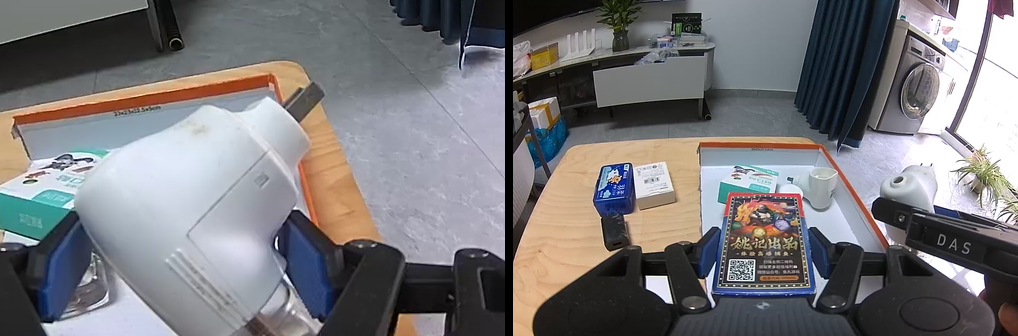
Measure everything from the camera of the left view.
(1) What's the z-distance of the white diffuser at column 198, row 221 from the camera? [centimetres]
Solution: 11.5 cm
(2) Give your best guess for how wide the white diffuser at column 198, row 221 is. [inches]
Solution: 2.4 in
